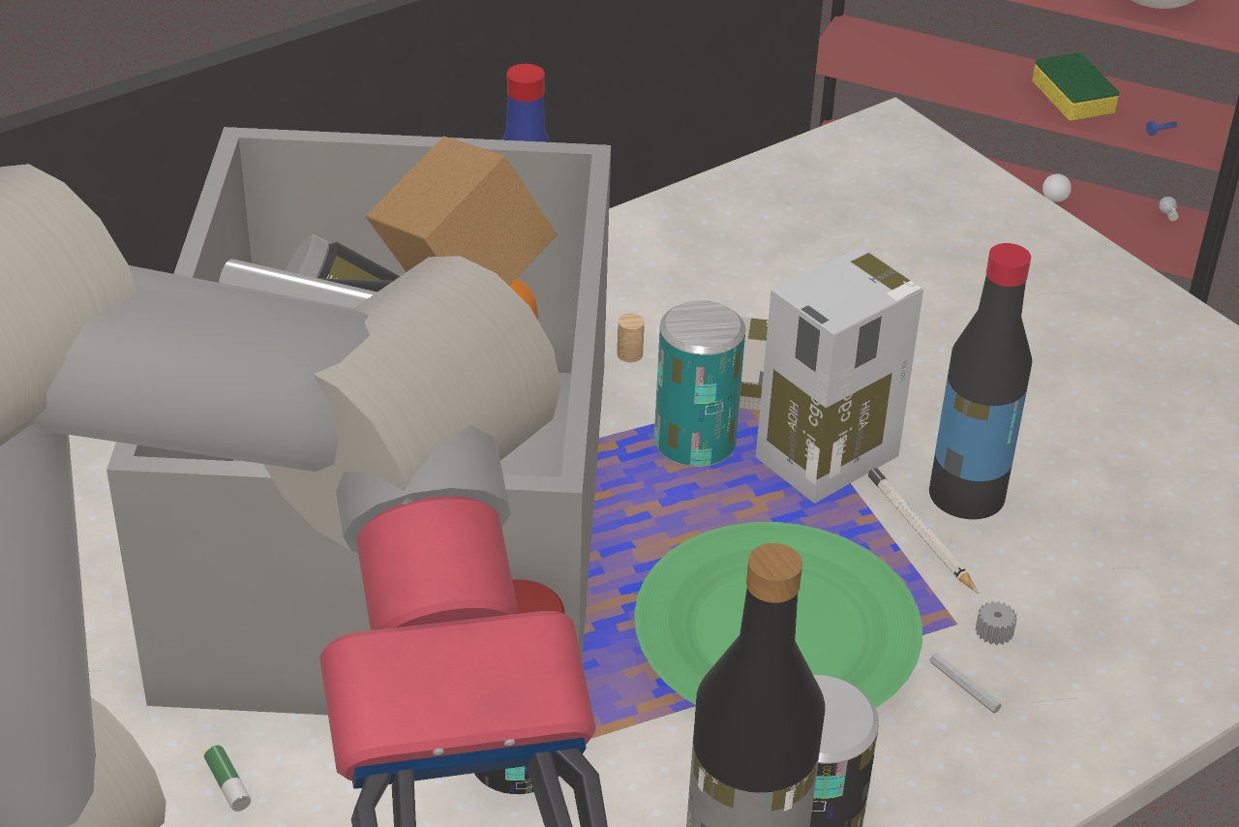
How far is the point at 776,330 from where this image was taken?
160.3 cm

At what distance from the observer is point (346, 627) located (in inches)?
55.81

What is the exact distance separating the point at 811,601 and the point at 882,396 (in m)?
0.18

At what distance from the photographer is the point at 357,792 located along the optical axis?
1423mm

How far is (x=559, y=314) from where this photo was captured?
172.7 centimetres

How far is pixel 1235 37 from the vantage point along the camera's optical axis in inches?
105.39

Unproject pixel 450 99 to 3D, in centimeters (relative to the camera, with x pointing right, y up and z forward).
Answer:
(-15.5, 28.9, 194.8)

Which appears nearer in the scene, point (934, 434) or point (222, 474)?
point (222, 474)

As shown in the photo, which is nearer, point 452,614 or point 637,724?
point 452,614

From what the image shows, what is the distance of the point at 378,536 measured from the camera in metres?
1.02

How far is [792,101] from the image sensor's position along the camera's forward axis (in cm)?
223.7

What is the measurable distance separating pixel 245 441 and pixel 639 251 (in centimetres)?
92.5

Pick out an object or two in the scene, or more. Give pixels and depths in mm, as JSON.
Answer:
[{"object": "cylinder", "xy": [630, 337], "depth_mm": 1767}]

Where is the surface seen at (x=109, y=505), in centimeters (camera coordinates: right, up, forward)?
(-39.2, -7.0, 163.2)

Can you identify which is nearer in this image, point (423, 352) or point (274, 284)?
point (423, 352)

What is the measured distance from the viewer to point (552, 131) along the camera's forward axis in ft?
6.72

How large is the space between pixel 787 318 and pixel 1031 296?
0.37 metres

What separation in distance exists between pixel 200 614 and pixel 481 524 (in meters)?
0.45
